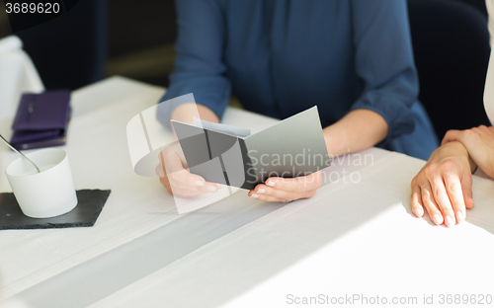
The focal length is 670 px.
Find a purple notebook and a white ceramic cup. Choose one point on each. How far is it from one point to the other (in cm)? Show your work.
Purple notebook: at (41, 119), depth ≈ 109.0 cm
White ceramic cup: at (42, 184), depth ≈ 82.1 cm
Difference in the image plane ≈ 12.4 cm
Depth difference = 109.0 − 82.1 = 26.9 cm
Distance = √(difference in the image plane² + depth difference²) = √(12.4² + 26.9²) = 29.6 cm
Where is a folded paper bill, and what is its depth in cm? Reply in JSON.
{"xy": [253, 150], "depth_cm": 78.1}
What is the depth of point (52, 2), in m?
0.82
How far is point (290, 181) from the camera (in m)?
0.82
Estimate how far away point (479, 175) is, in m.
0.88
